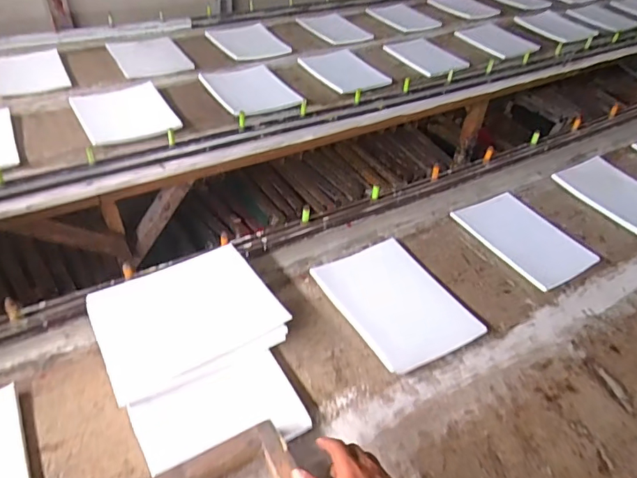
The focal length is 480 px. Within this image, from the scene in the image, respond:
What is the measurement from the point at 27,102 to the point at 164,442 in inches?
39.80

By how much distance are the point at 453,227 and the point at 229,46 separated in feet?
3.204

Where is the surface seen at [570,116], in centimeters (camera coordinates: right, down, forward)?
(108.0, -52.4, 207.2)

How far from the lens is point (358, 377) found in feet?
2.573

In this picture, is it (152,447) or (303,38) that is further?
(303,38)

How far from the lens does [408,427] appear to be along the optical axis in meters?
0.725

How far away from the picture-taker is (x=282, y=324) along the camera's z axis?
0.786 metres

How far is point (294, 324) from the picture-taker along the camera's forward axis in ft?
2.788

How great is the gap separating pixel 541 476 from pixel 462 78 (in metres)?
1.167

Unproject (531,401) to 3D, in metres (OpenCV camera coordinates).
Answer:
(0.344, 0.262, 0.771)

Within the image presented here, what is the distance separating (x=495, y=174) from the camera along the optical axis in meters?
1.195

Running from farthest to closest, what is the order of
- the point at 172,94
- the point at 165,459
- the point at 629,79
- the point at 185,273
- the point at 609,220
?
the point at 629,79 → the point at 172,94 → the point at 609,220 → the point at 185,273 → the point at 165,459

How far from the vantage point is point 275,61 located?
150.8 cm

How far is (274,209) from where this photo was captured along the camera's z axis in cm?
158.2

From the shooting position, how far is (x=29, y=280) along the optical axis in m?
1.316

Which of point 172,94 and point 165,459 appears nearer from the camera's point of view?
point 165,459

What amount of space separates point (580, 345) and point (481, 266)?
0.227 m

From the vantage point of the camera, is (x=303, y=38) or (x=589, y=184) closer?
(x=589, y=184)

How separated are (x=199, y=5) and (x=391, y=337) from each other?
159.2 centimetres

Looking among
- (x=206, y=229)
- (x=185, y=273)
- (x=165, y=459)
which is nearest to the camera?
(x=165, y=459)

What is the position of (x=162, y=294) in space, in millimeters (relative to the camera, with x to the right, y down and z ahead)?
(-276, 99, 832)

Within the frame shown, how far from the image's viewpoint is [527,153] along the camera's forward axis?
1246 mm

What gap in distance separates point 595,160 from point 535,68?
46.4cm
